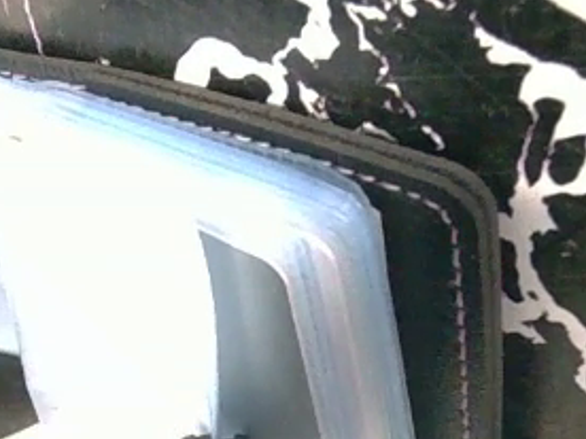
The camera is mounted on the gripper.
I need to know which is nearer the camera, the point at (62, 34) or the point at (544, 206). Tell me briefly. It looks like the point at (544, 206) is nearer.
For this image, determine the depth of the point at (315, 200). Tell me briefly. That's 0.105m.
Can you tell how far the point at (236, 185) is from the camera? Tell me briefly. Close to 0.109m.
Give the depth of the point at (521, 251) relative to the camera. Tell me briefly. Its depth is about 0.101m.
